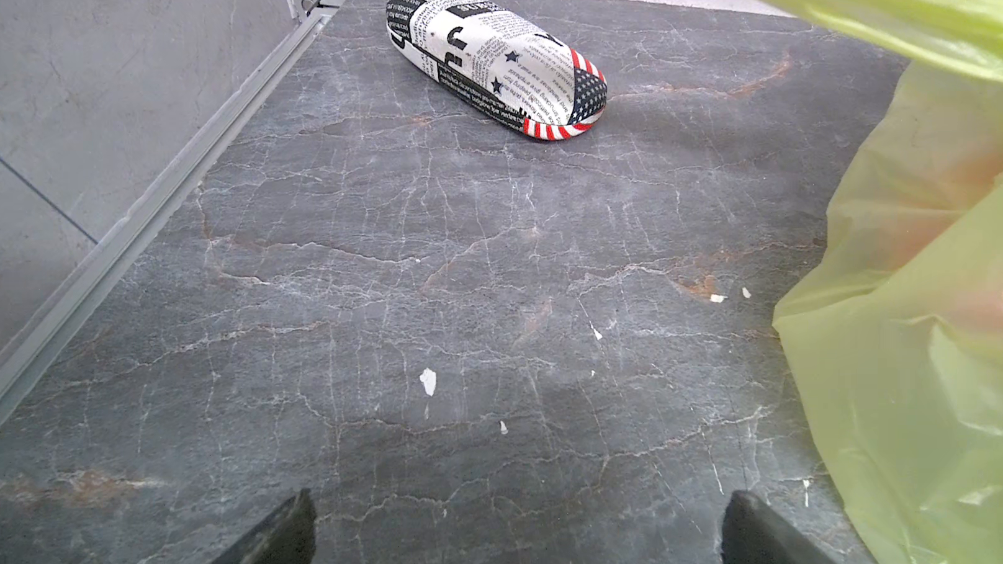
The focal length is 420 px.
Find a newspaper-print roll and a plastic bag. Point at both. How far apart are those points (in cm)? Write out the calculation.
Newspaper-print roll: pixel (468, 42), depth ≈ 22.8 cm
Plastic bag: pixel (948, 326), depth ≈ 11.1 cm
Difference in the image plane ≈ 19.7 cm
Depth difference = 22.8 - 11.1 = 11.7 cm
Total distance = sqrt(difference in the image plane^2 + depth difference^2) = sqrt(19.7^2 + 11.7^2) = 22.9 cm
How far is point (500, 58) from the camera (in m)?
0.221
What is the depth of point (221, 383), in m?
0.161
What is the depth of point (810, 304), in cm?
16.3
